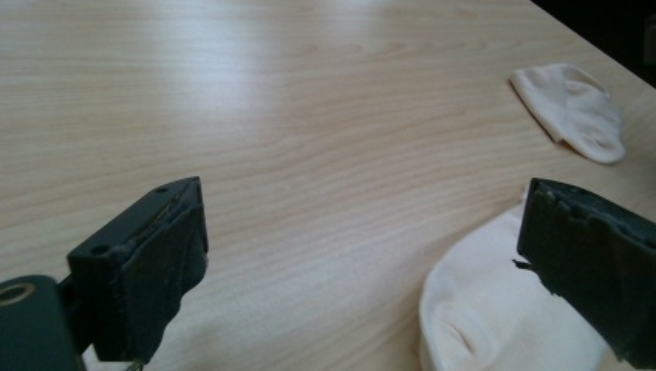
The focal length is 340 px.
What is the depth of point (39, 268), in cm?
12.2
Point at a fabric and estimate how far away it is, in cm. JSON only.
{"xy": [565, 98], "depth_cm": 30.0}
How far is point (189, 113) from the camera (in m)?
0.191
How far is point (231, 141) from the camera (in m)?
0.186
